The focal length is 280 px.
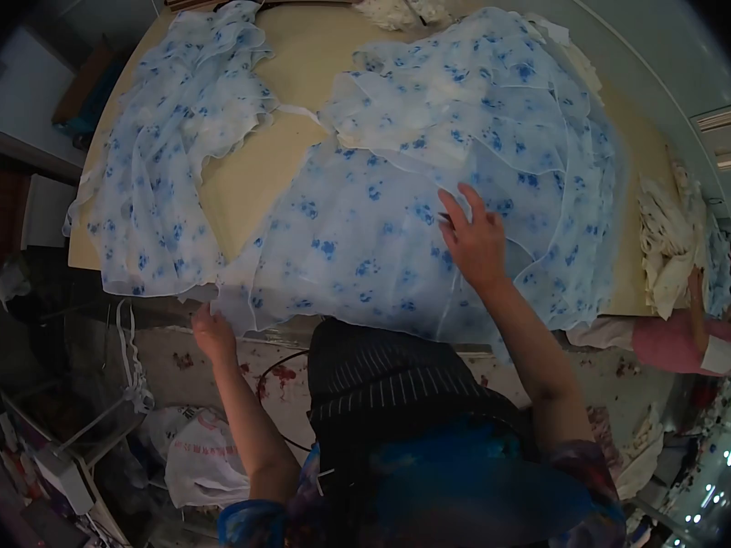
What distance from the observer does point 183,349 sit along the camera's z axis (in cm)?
118.0

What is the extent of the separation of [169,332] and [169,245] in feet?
3.061

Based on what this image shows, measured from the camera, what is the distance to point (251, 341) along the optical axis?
4.063ft

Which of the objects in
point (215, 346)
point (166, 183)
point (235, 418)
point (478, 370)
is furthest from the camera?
point (478, 370)

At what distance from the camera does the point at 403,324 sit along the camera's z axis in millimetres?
619

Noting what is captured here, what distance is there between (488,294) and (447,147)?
26.2cm

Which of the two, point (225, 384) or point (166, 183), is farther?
point (166, 183)

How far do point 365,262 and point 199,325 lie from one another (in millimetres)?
328

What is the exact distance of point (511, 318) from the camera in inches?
14.44

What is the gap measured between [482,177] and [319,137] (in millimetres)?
366

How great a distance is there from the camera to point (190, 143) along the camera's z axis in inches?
19.85

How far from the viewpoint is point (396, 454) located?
0.669 ft

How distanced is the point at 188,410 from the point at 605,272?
1852 mm

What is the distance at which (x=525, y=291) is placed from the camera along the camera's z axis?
49.7cm

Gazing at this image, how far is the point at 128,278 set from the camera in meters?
0.501

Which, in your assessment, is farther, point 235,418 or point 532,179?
point 532,179

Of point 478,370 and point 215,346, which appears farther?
point 478,370

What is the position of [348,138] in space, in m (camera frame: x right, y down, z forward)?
(-0.034, -0.275, 0.521)

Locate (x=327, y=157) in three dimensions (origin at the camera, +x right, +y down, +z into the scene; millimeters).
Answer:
(-78, -243, 544)

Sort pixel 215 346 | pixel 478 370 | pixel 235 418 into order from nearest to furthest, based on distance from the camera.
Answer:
pixel 235 418, pixel 215 346, pixel 478 370

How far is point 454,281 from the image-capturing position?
0.502 m

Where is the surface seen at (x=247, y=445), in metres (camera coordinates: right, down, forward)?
(-0.183, 0.266, 0.348)

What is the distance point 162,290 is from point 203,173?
281 millimetres
